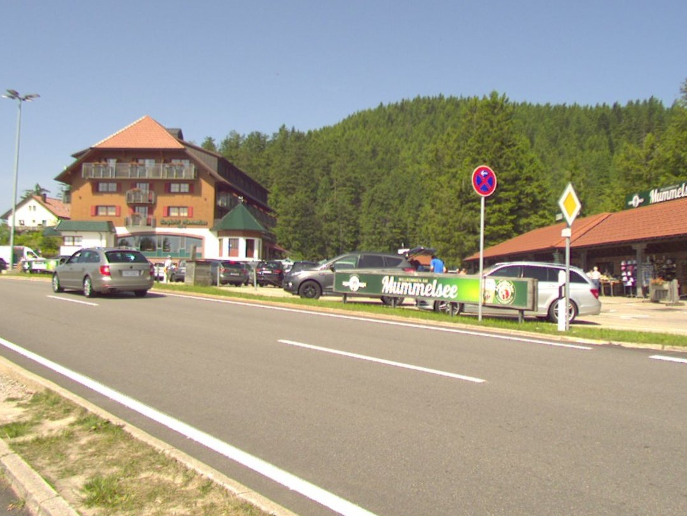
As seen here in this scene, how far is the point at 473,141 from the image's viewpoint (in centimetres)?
6942

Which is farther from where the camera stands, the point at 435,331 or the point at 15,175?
the point at 15,175

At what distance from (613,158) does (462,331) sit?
6679cm

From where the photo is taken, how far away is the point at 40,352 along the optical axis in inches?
356

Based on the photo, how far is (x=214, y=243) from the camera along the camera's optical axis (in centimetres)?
7831

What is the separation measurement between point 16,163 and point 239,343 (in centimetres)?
3439

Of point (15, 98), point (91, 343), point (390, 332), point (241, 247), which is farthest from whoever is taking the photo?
point (241, 247)

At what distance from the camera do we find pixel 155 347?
9.53 metres

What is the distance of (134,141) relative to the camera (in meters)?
78.3

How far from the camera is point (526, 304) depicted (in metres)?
12.3

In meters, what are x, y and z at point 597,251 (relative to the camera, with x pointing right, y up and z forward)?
(15.74, 0.38, 39.48)

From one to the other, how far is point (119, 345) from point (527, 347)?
245 inches

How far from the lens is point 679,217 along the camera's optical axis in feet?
108

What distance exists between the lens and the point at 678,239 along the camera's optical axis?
98.0ft

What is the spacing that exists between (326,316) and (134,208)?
6971 centimetres

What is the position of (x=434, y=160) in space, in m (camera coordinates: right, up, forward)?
(11.08, 11.53, 77.30)

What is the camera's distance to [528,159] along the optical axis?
71.5 meters

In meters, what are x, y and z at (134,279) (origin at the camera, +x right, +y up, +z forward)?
(-5.78, -0.56, 17.77)

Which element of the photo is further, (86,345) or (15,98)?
(15,98)

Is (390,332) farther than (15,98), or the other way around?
(15,98)

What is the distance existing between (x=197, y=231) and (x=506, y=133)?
38.2m

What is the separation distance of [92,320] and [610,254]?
110ft

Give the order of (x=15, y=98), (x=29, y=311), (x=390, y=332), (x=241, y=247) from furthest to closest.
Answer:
(x=241, y=247) > (x=15, y=98) > (x=29, y=311) > (x=390, y=332)
